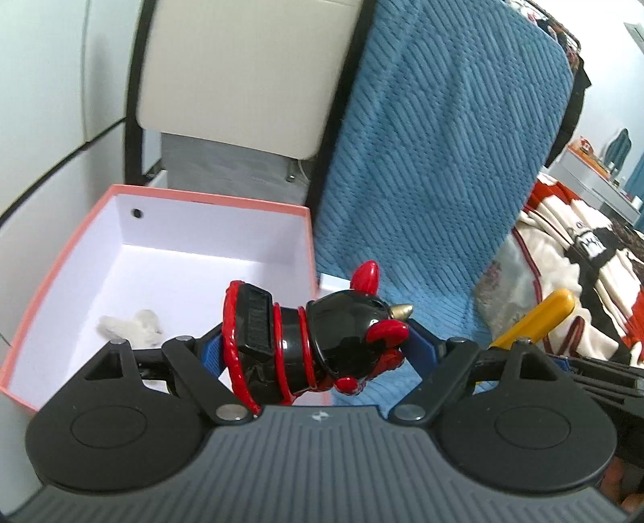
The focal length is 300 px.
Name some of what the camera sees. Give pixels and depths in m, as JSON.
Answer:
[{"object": "pink box", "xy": [73, 250], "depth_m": 0.278}]

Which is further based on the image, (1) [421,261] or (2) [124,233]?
(1) [421,261]

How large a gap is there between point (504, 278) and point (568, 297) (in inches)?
16.58

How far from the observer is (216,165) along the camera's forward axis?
1.546 metres

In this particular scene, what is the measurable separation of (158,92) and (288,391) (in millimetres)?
453

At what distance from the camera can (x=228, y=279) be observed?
0.444 meters

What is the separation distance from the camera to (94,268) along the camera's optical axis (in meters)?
0.340

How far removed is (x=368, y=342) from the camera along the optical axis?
0.122m

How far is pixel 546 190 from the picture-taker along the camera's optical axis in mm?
551

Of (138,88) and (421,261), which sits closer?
(138,88)

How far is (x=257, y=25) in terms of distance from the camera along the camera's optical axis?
0.312 meters

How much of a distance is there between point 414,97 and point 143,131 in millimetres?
424

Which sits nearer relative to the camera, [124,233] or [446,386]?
[446,386]

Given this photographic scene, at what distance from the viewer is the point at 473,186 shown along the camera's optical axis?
1.408 feet

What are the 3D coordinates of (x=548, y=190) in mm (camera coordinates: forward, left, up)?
(550, -535, 150)

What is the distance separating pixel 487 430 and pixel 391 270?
18.20 inches

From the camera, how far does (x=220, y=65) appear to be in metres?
0.344

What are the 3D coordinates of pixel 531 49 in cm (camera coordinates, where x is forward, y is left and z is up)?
(29.2, -32.0, 31.2)
